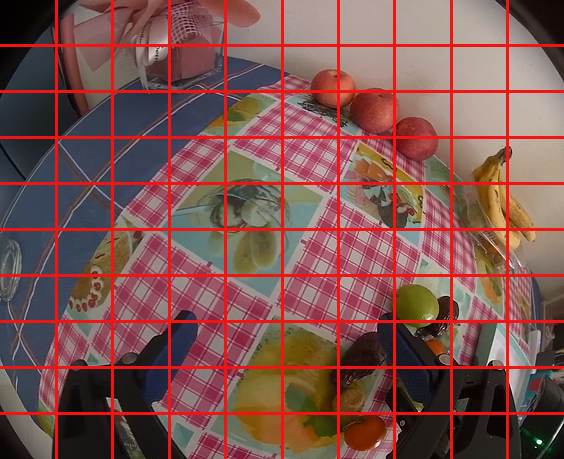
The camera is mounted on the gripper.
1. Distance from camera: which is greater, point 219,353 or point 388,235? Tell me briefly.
Point 388,235 is more distant.
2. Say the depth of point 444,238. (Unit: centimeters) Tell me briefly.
The camera is 23.1 centimeters from point 444,238.
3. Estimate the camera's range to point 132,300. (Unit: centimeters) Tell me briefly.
It's about 14.3 centimeters away.
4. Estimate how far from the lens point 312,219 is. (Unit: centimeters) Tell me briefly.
Its depth is about 20.2 centimeters.
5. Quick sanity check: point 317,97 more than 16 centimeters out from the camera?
Yes
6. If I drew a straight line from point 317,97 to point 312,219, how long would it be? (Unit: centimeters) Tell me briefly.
Best guess: 22.7 centimeters.
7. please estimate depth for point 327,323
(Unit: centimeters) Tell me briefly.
Depth: 17.0 centimeters.
